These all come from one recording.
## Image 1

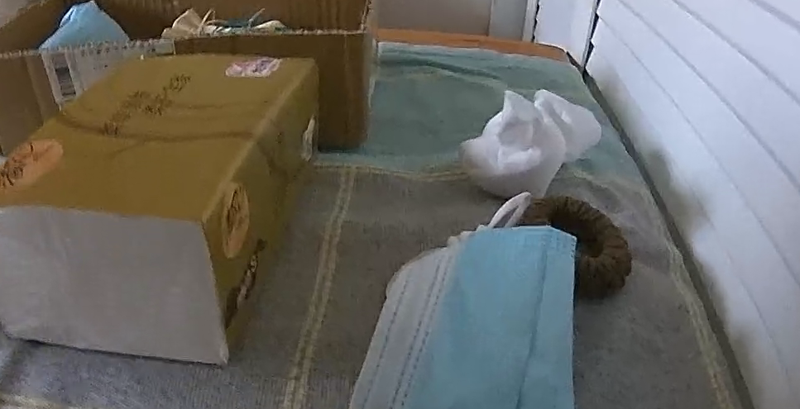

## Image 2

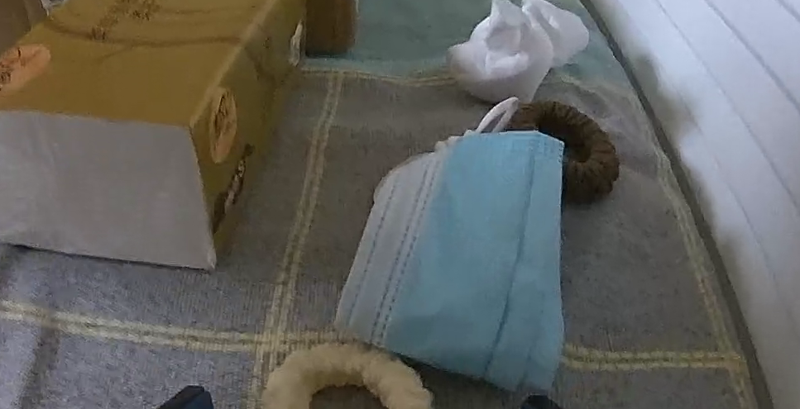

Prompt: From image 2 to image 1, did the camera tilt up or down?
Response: up

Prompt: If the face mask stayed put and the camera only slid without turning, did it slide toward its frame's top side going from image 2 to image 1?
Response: yes

